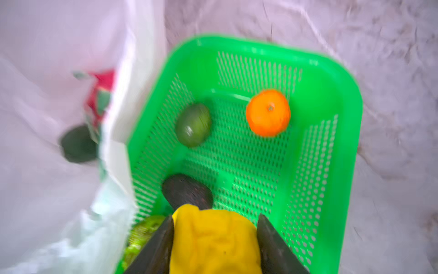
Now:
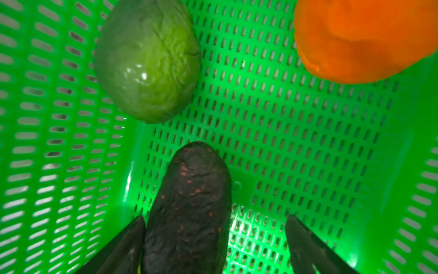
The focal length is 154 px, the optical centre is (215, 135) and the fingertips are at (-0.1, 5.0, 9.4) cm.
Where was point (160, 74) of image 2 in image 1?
[199, 129]
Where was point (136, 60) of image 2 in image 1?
[192, 125]
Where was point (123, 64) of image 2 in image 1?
[188, 125]
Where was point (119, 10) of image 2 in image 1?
[188, 110]
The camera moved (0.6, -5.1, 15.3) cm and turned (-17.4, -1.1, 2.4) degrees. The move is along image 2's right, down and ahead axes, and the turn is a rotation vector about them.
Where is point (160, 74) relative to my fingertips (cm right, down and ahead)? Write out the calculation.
Match in image 1: (199, 129)
Lens distortion: small
Corrected for the turn = (199, 129) rotated by (17.4, 1.1, -2.4) degrees = (200, 81)
Disparity in x = 200 - 160 = 40 px
Pixels from centre = 200 - 215 = -15 px
Depth = (focal length * move right - pixels from centre * move ahead) / disparity = (154 * 0.6 - (-15) * 15.3) / 40 = (92.4 - (-229.5)) / 40 = 321.9 / 40 = 8.0 cm
Right of the camera: about -2.9 cm
Down from the camera: about -3.0 cm
Offset = (right, down, depth) - fingertips = (-2.9, -3.0, 8.0) - (-0.1, 5.0, 9.4) = (-2.8, -8.0, -1.4) cm
If I closed now, would that point be between the fingertips? no
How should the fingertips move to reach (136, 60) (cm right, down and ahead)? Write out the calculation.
Match in image 1: (192, 125)
Lens distortion: small
Corrected for the turn = (192, 125) rotated by (17.4, 1.1, -2.4) degrees = (192, 77)
Disparity in x = 192 - 136 = 56 px
Pixels from centre = 192 - 215 = -23 px
Depth = (focal length * move right - pixels from centre * move ahead) / disparity = (154 * 0.6 - (-23) * 15.3) / 56 = (92.4 - (-351.9)) / 56 = 444.3 / 56 = 7.9 cm
Right of the camera: about -4.1 cm
Down from the camera: about -3.6 cm
Offset = (right, down, depth) - fingertips = (-4.1, -3.6, 7.9) - (-0.1, 5.0, 9.4) = (-4.0, -8.6, -1.5) cm
If I closed now, would that point be between the fingertips? no
